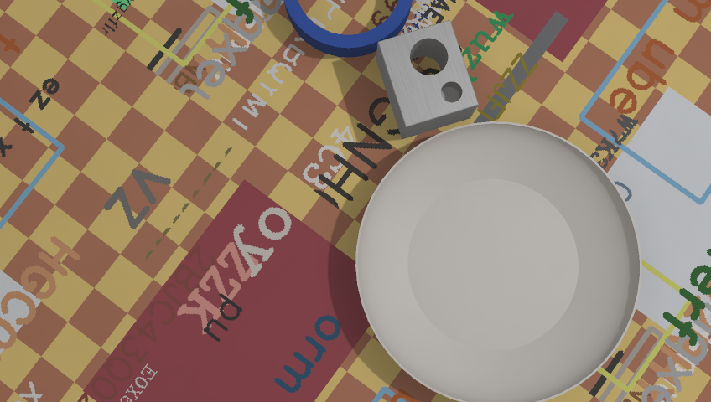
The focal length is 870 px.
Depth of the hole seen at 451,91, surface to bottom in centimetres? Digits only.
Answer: 1.5
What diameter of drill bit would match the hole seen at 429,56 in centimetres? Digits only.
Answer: 2.6
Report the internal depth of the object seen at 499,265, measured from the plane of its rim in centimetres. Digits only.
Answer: 2.4
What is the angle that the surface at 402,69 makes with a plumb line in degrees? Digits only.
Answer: 90
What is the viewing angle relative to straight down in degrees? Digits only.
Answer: 7
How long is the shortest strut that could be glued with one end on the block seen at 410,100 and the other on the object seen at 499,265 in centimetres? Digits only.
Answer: 0.7
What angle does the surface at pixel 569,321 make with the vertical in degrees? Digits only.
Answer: 67
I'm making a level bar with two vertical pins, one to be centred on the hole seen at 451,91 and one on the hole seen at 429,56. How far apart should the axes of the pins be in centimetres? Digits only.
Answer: 2.9
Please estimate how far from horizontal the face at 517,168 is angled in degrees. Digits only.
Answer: 24
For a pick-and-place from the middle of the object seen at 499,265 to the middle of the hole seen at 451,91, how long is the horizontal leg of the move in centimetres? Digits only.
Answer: 12.0
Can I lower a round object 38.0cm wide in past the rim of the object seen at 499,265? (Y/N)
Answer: N
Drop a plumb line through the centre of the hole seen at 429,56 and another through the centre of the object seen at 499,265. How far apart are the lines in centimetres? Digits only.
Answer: 14.8
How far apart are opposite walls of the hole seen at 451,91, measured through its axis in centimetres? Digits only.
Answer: 1.5
